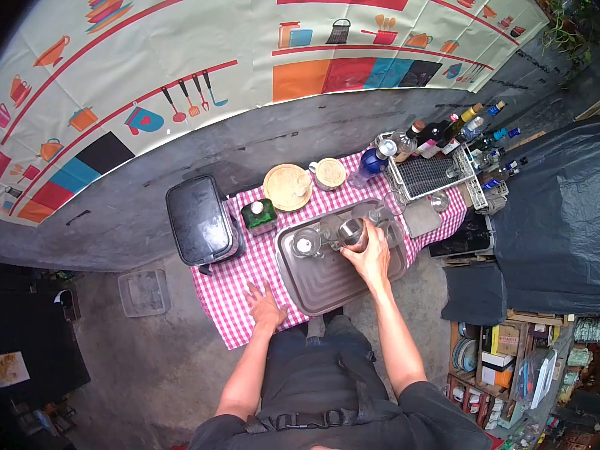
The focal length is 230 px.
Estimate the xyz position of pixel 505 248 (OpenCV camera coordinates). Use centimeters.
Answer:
(111.0, 13.0, 88.2)

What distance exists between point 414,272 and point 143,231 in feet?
5.349

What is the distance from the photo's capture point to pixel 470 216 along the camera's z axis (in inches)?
38.57

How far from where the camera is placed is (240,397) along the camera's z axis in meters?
0.368

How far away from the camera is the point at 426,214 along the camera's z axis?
2.464ft

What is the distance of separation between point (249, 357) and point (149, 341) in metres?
1.274

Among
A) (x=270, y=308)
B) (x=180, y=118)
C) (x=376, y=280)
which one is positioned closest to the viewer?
(x=180, y=118)

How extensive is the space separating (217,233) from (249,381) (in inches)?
13.29

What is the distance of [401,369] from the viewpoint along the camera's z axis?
1.224ft

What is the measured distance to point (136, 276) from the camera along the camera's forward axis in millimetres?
1302

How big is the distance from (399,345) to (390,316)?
0.224ft

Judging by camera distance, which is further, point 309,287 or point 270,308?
point 309,287

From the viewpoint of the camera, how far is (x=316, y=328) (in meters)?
1.349

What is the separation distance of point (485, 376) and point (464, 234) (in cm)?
109.6

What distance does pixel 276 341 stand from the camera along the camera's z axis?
2.156 feet

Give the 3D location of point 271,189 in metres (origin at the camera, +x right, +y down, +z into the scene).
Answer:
(-0.089, -0.112, 0.719)

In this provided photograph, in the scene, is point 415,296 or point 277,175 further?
point 415,296

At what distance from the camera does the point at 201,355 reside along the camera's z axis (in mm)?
1237

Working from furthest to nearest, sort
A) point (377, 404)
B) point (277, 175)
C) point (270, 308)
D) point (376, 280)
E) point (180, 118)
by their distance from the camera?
point (277, 175) → point (270, 308) → point (376, 280) → point (180, 118) → point (377, 404)

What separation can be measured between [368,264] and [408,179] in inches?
18.57

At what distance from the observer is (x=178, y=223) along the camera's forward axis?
47.8 centimetres

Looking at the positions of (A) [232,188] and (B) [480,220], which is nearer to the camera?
(A) [232,188]

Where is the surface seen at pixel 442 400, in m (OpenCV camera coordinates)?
(0.222, 0.282, 0.234)
